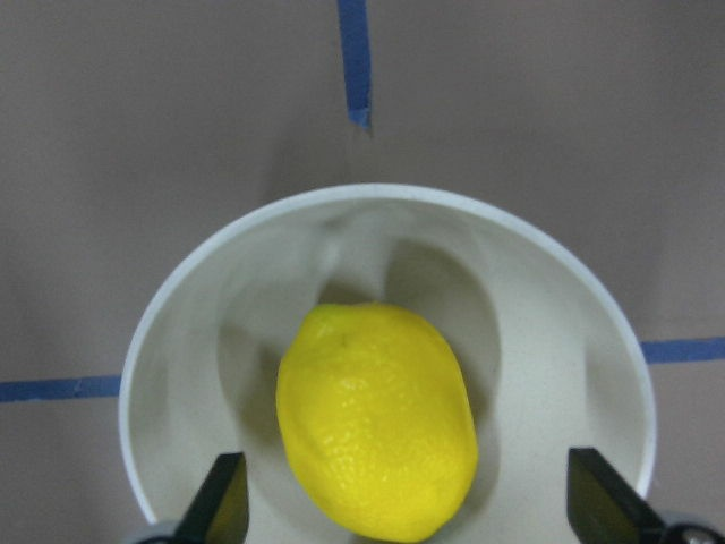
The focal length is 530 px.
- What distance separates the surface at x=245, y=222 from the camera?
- Around 0.141 m.
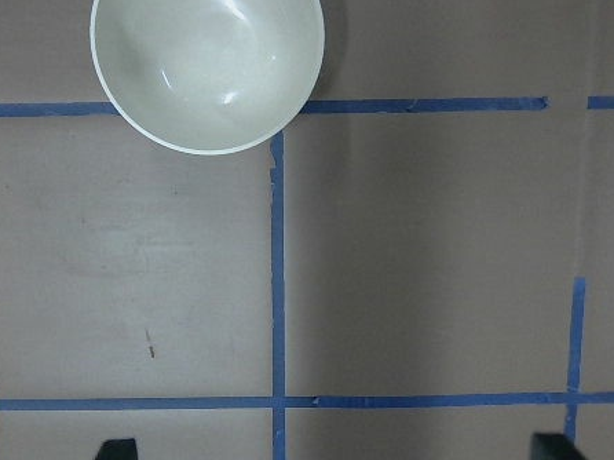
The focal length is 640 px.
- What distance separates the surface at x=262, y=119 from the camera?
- Around 0.469 m.
